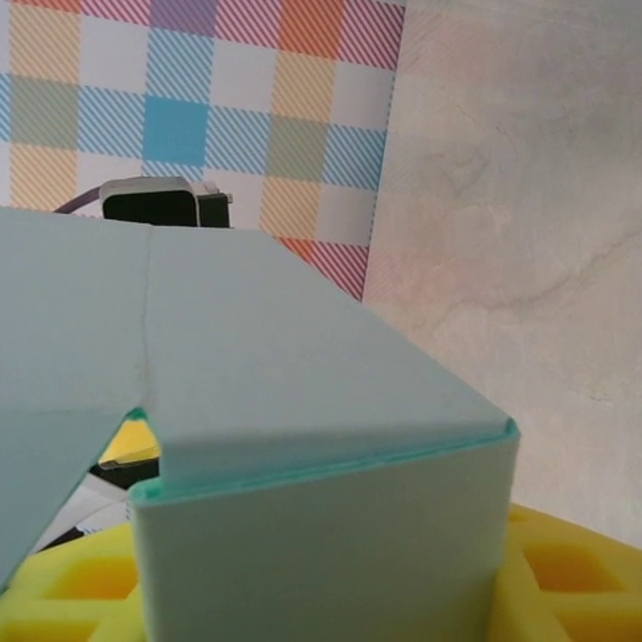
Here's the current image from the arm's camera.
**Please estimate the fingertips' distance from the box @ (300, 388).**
4.1 cm

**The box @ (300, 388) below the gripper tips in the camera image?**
no

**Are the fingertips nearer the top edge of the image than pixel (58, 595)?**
yes

